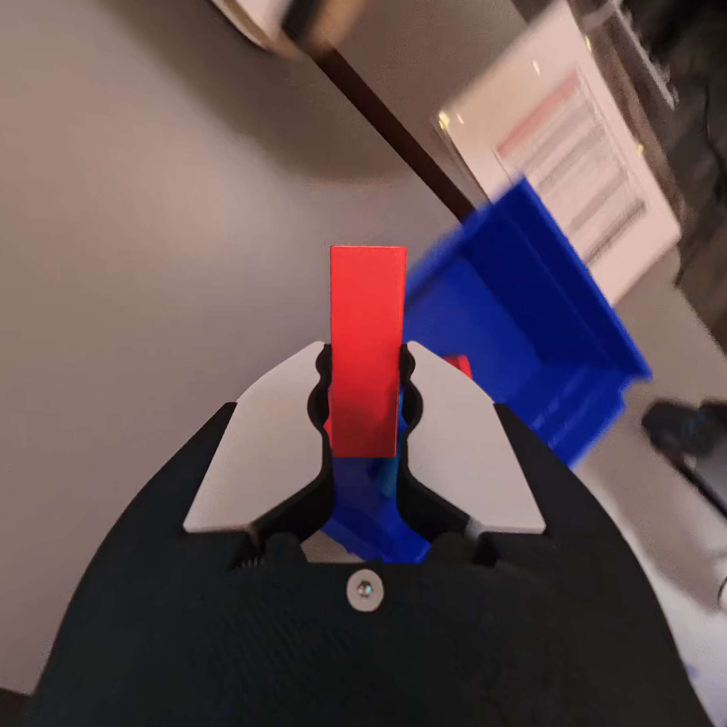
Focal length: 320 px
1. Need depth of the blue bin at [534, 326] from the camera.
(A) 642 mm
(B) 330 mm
(B)
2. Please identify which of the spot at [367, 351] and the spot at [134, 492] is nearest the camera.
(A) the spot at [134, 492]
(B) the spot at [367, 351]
(B)
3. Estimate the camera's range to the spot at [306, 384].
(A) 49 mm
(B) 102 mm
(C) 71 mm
(B)
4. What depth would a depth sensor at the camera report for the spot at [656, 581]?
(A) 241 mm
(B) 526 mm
(B)
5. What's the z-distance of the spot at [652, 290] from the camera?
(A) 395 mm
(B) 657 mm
(A)
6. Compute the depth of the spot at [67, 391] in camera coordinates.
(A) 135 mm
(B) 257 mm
(B)
